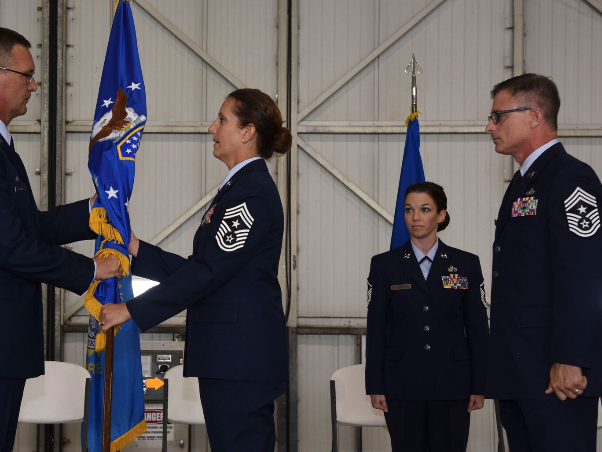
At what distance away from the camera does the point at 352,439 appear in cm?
555

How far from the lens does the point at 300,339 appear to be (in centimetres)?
560

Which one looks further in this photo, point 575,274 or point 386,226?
point 386,226

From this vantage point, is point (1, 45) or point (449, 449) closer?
point (1, 45)

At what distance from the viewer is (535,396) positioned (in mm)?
2306

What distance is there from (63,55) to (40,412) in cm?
287

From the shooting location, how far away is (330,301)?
5671 millimetres

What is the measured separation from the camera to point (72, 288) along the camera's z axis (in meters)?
2.57

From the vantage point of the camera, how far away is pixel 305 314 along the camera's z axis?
5.65m

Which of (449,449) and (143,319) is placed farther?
(449,449)

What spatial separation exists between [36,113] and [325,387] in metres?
2.97

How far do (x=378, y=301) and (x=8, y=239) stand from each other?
188 centimetres

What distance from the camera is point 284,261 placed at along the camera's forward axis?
5671 millimetres

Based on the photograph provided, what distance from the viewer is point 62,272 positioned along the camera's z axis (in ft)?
8.15

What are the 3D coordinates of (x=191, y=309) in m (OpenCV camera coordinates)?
(-0.37, 0.28, 2.51)

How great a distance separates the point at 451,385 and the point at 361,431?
228cm

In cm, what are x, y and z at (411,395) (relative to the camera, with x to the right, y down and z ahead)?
(49, 76, 336)

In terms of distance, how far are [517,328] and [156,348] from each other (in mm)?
3254

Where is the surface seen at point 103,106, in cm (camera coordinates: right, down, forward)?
(-103, -62, 388)

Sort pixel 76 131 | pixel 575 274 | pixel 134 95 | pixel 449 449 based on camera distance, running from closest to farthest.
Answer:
pixel 575 274
pixel 449 449
pixel 134 95
pixel 76 131

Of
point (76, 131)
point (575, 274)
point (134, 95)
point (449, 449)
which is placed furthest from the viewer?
point (76, 131)

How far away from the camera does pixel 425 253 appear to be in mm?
3670

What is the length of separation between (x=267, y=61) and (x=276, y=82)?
174 millimetres
